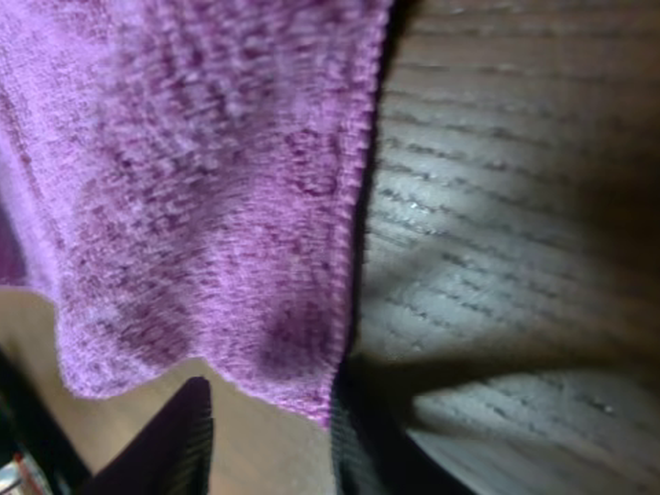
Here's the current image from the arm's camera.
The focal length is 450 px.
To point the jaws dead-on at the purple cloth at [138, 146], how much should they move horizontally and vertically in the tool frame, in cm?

Left by 2.9 centimeters, then up by 5.0 centimeters.

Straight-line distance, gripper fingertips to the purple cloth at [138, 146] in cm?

Approx. 6.3 centimeters.

